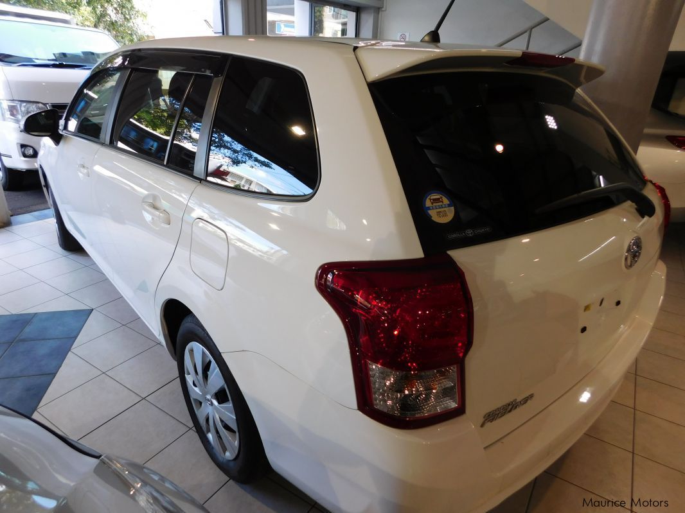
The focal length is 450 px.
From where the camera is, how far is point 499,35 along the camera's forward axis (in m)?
8.23

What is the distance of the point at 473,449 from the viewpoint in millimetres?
975

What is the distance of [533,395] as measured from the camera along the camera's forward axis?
112 cm

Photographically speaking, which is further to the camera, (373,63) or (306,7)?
(306,7)

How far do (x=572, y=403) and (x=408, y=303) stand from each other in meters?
0.67

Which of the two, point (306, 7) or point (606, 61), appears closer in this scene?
point (606, 61)

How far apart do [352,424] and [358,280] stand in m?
0.31

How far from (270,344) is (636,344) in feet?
3.81

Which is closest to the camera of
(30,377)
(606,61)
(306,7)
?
(30,377)

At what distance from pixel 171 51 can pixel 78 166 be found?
90cm

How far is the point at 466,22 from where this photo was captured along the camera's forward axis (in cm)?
852

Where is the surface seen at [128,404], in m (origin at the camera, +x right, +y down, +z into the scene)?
(-0.94, 0.65, 2.00)

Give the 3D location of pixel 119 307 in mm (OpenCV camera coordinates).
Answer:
(-1361, 313, 2768)

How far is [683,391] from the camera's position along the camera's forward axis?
2.21m

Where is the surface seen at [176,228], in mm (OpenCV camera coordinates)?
(-527, -90, 1441)

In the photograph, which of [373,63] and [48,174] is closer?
[373,63]

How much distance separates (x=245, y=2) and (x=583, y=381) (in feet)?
22.9

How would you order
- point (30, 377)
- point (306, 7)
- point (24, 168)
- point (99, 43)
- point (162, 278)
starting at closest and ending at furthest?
point (162, 278) < point (30, 377) < point (24, 168) < point (99, 43) < point (306, 7)

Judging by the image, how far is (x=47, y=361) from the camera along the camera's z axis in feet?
7.47

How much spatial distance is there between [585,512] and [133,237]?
6.27 feet

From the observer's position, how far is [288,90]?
118 centimetres

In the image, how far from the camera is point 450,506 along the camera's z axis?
0.97 m

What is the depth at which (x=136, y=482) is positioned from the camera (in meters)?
1.00
